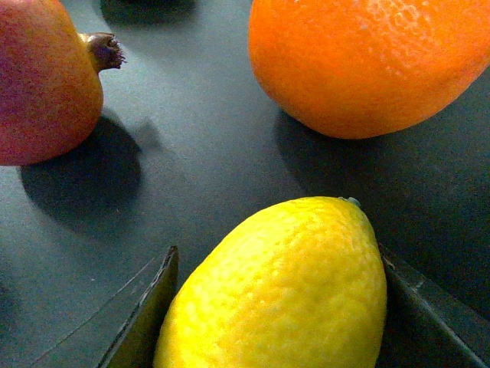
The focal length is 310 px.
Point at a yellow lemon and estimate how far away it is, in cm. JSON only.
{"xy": [283, 284], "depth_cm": 6.5}
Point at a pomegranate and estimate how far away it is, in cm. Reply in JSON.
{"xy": [38, 85], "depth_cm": 10.8}
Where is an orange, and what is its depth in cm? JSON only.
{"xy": [367, 62], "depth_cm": 8.9}
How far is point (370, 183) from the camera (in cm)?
13.6
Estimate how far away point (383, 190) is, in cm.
13.4
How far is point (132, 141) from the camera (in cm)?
15.4
